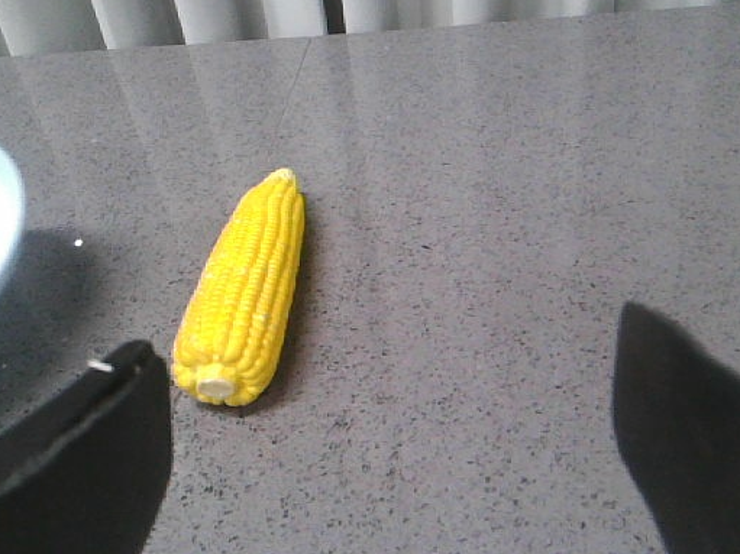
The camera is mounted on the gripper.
Could you estimate how far the corn is from the camera?
Answer:
32.9 cm
Determine whether the corn is wider than 3 cm.
Answer:
Yes
